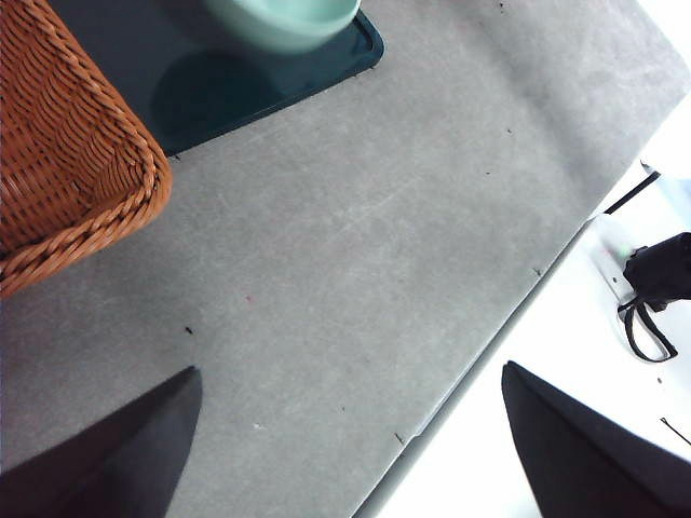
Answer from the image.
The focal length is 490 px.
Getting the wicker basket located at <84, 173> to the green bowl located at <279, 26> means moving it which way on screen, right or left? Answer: right
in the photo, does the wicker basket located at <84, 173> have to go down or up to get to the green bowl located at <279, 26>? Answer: up
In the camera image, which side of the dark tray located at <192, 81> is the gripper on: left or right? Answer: right
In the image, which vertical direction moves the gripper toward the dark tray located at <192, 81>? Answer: up
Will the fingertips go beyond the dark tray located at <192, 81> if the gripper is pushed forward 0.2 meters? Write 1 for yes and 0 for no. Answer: 0
